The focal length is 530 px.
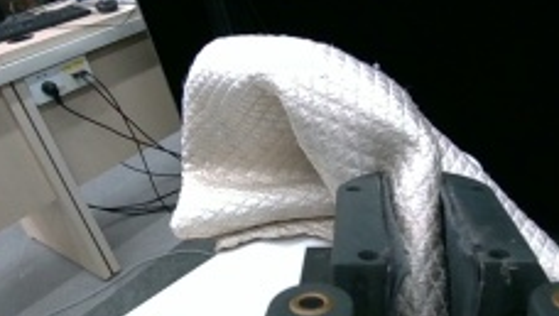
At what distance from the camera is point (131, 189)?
7.477 ft

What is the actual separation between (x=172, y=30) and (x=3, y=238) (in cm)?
128.7

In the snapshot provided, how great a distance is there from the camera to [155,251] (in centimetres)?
188.2

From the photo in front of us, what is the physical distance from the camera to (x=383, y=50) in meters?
1.238

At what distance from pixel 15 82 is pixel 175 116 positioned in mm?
473

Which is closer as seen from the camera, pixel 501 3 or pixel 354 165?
pixel 354 165

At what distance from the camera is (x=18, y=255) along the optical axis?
209.5cm

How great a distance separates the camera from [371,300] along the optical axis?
0.076m

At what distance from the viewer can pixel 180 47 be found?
1.469 m

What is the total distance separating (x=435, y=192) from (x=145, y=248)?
1.902 meters

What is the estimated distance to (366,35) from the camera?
124.5 centimetres

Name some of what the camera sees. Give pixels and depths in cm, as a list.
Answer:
- cream-white waffle-textured cloth [339,133]: 11.8 cm

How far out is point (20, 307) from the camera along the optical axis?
1822mm

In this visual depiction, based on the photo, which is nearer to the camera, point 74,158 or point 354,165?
point 354,165

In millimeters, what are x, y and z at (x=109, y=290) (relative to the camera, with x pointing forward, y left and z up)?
(1779, 531, -422)

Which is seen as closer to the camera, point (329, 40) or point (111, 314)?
point (329, 40)

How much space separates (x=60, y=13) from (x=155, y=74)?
1.113 ft

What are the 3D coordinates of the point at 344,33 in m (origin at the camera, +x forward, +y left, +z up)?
(1.282, -0.159, 0.300)
